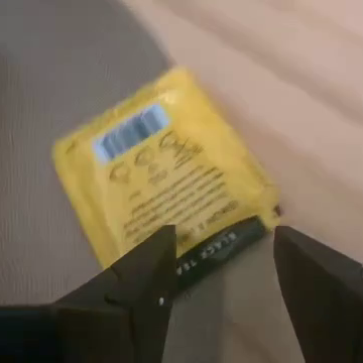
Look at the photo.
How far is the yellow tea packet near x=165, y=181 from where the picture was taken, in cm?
approximately 12.0 cm
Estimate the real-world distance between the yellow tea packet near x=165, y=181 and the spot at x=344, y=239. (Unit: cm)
approximately 6.7 cm
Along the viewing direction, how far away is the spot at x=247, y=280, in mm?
approximately 113 mm
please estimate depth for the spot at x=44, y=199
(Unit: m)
approximately 0.134 m
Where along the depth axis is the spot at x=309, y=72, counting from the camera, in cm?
approximately 13.4 cm
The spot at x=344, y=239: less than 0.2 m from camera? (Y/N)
Y
